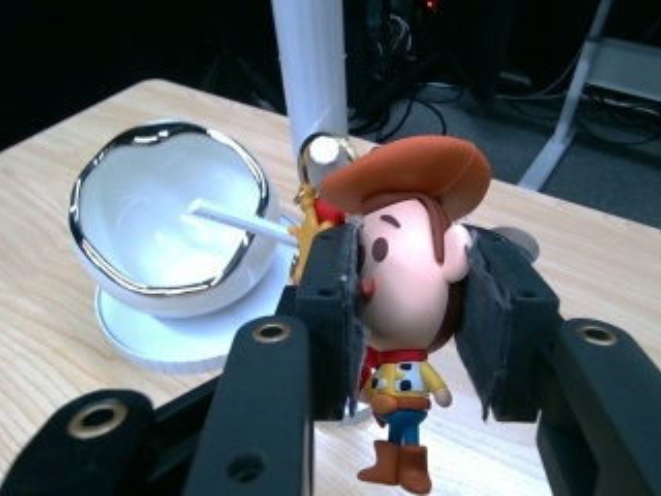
farther from viewpoint the thin white peg at (236, 220) vs the glossy white bowl at (164, 222)	The glossy white bowl.
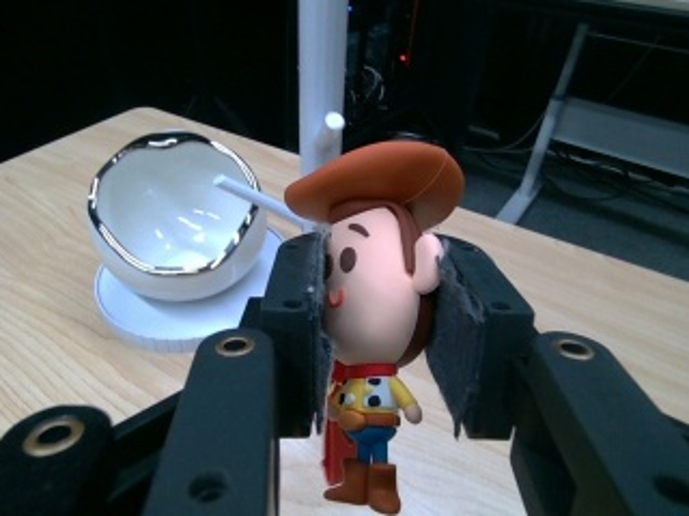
farther from viewpoint the point at (246, 336) vs the bowl at (169, 220)	The bowl at (169, 220).
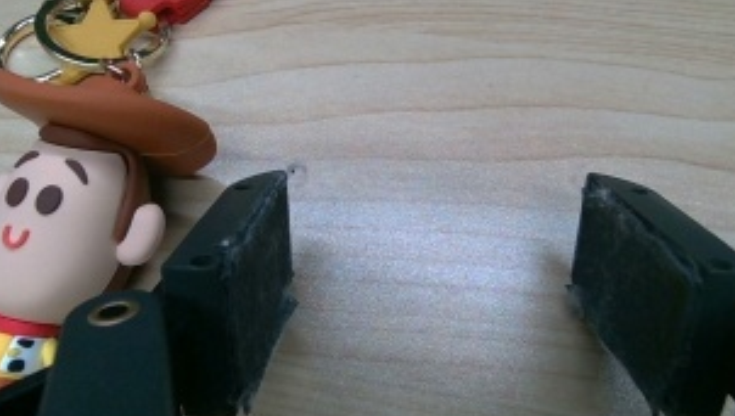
farther from viewpoint the point at (3, 181) vs the point at (249, 215)	The point at (3, 181).
